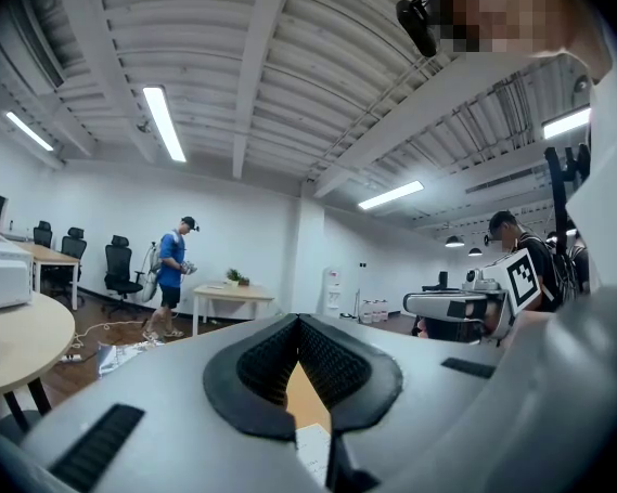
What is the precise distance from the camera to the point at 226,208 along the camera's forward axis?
2.707 metres

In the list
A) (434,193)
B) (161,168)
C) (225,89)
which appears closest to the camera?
(225,89)

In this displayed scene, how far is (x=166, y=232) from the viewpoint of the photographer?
2.231m

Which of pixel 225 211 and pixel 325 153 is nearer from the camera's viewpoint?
pixel 325 153

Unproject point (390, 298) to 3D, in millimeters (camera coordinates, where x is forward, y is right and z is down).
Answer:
(4295, 2311, 1476)

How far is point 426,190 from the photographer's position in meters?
2.993

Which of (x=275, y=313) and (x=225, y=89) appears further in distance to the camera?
(x=275, y=313)

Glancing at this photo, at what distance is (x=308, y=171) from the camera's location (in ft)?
9.773

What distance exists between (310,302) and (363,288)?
156.3 centimetres

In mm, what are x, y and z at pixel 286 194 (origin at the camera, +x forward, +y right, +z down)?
(3164, -432, -1051)

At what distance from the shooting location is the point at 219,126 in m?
1.789

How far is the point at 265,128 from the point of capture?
1.906 meters

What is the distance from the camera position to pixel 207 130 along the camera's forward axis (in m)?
1.842

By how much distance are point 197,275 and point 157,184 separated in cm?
185.2

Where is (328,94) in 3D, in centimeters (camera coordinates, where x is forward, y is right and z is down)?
(135.2, 24.0, -163.4)

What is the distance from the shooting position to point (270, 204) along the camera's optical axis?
3.060m

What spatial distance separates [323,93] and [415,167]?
199.2 centimetres

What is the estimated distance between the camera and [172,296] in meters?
1.562

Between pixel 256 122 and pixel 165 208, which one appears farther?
pixel 165 208

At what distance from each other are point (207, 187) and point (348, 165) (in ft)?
8.136

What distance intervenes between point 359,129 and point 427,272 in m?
5.392

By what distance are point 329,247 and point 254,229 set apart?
1655mm

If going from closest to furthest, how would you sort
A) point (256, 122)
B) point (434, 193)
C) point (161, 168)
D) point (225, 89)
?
point (225, 89)
point (256, 122)
point (161, 168)
point (434, 193)
